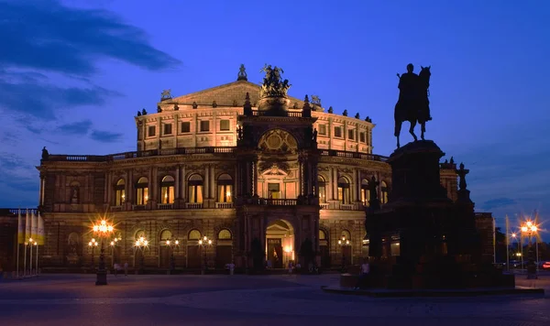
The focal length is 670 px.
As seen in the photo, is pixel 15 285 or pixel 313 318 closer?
pixel 313 318

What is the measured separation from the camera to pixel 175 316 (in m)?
20.9

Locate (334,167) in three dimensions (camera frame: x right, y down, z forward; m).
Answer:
(6.86, 0.48, 77.69)

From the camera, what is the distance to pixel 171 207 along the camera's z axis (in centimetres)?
7588

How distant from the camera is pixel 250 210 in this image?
7050 cm

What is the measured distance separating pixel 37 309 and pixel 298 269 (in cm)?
4489

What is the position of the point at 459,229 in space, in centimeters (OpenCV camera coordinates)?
(799, 288, 2895)

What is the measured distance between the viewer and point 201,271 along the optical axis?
2702 inches

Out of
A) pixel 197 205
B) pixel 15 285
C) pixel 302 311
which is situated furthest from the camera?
pixel 197 205

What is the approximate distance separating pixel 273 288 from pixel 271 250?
38800mm

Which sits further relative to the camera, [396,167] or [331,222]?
[331,222]

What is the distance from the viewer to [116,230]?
78.9m

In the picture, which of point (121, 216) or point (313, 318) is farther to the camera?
point (121, 216)

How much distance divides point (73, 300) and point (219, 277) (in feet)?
105

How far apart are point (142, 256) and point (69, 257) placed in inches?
364

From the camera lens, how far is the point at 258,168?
247ft

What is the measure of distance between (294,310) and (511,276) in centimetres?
1143

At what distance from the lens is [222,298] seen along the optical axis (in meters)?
28.5

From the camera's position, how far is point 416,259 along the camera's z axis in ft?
91.8

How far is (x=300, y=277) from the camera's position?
2196 inches

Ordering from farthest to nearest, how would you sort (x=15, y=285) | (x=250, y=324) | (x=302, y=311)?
(x=15, y=285)
(x=302, y=311)
(x=250, y=324)

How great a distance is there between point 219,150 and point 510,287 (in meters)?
51.4

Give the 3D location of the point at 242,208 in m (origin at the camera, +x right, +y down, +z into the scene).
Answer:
(-3.49, 4.87, 71.75)
